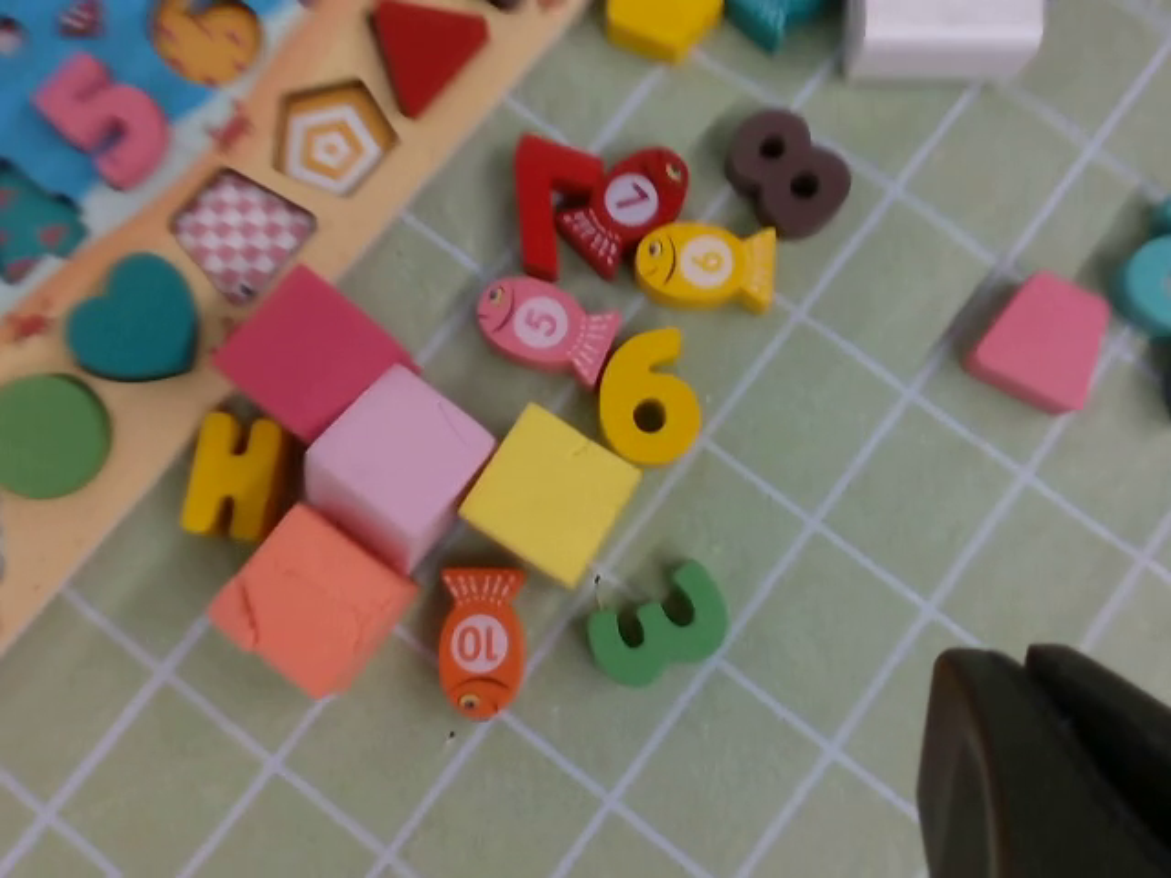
The pink block near (1042, 337) has a width of 30 millimetres.
The scene depth at the yellow fish near (705, 266) is 319 millimetres.
The yellow cube near (551, 496) has a depth from the camera of 286 millimetres.
Relative to the camera, the pink block near (1042, 337) sits at a depth of 320 millimetres.
From the viewpoint of this photo, the board near (185, 88) is 334 millimetres away.
